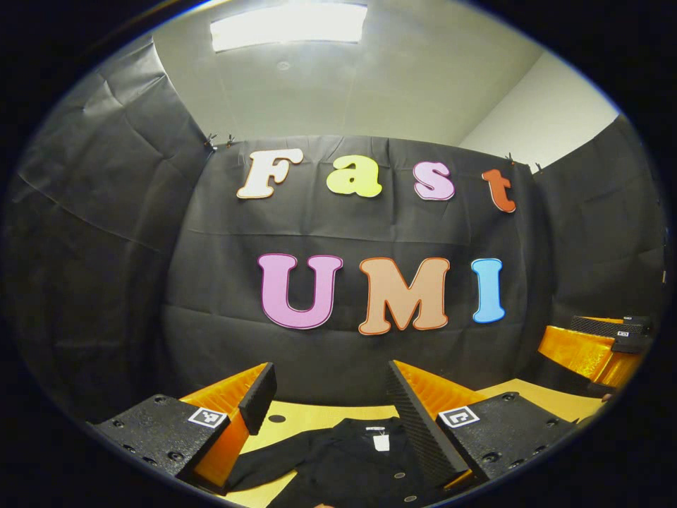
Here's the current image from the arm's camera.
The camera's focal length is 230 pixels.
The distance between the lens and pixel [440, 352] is 27.1 inches.
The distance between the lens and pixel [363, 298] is 29.9 inches.
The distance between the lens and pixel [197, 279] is 31.1 inches.
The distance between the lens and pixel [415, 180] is 35.0 inches.
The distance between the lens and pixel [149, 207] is 23.9 inches.
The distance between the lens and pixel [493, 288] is 28.4 inches.
